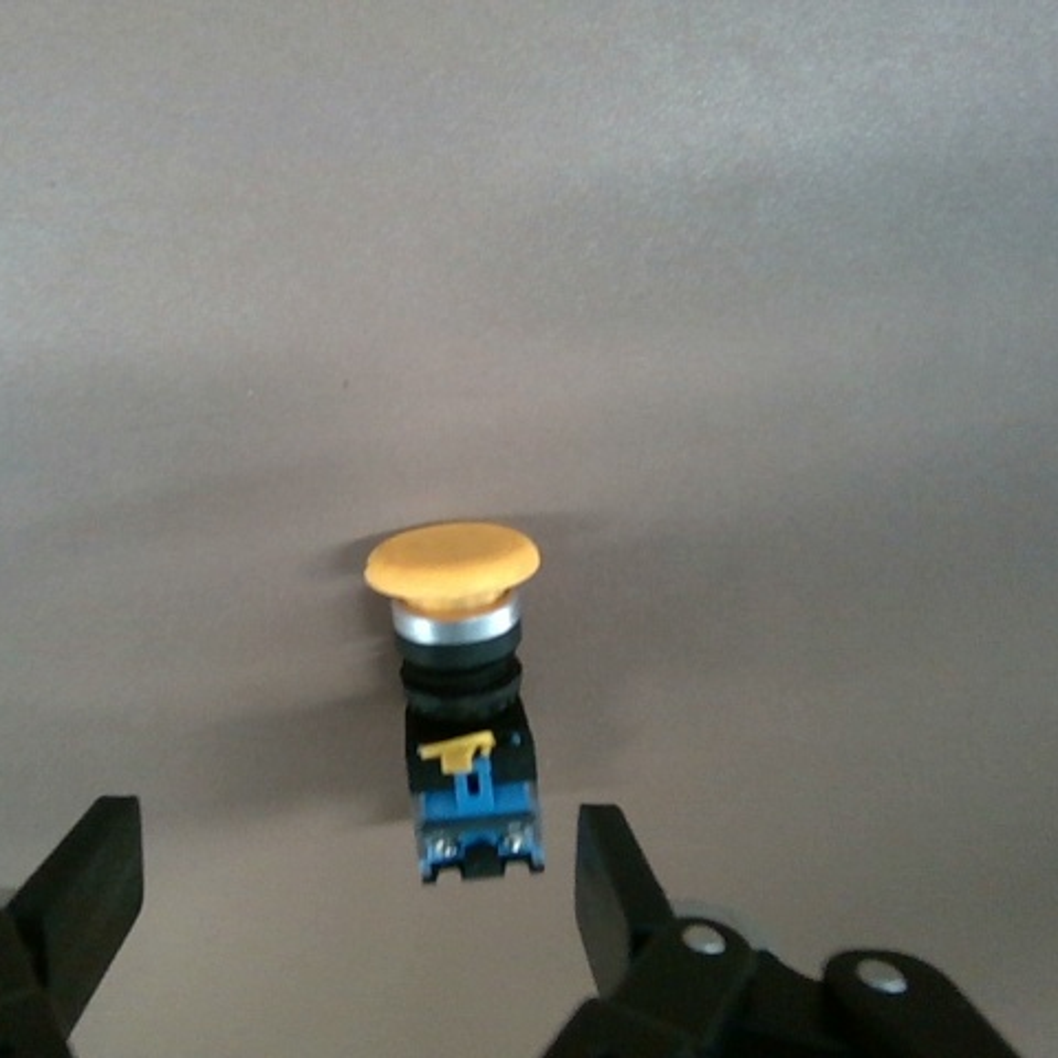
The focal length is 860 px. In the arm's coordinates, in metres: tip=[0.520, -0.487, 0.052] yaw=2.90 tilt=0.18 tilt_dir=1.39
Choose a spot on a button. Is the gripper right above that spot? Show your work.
Button: pixel (459, 695)
Spot straight below the gripper: (369, 717)
Gap right in the picture ≈ 0.022 m
Gap up in the picture ≈ 0.019 m
Picture right, in the arm's axes = (cos(yaw), sin(yaw)) = (cos(2.90), sin(2.90)) = (-0.971, 0.239)
Picture up, in the arm's axes = (-sin(yaw), cos(yaw)) = (-0.239, -0.971)
Move = gap right · picture right + gap up · picture up = 0.022 · (-0.971, 0.239) + 0.019 · (-0.239, -0.971) = (-0.026, -0.013) m
New position = tip + move = (0.520, -0.487) + (-0.026, -0.013) = (0.494, -0.500) m
Distance to move = √((-0.026)² + (-0.013)²) = 0.029 m
Lined up (within 0.02 m)? 0.029 ≥ 0.02, so no
